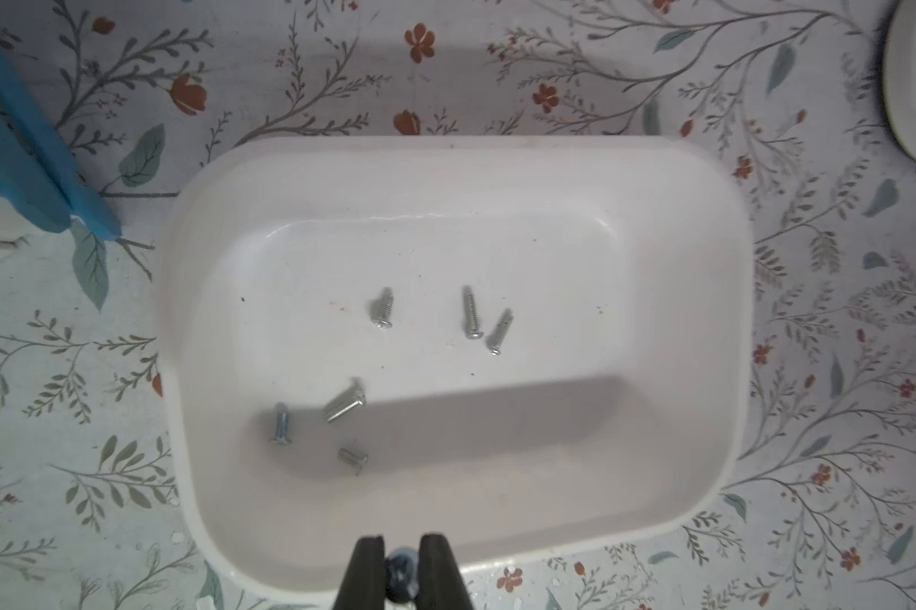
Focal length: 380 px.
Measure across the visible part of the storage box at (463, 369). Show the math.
Real size ≈ 25.1 cm
Edges: (160, 373), (749, 366)
Apparent size = √((749 - 160)² + (373 - 366)²) = 589 px
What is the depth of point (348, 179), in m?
0.15
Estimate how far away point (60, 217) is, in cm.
15.2
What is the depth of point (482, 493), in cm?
20.9
